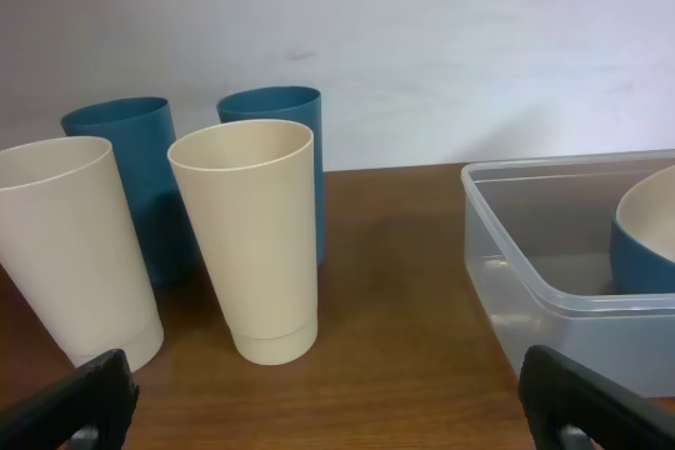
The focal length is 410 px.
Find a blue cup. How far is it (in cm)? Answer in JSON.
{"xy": [131, 120], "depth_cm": 32.4}
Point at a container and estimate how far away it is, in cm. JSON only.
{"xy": [650, 338], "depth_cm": 22.4}
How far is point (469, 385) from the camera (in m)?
0.28
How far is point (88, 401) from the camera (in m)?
0.08
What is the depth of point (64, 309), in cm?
26.5
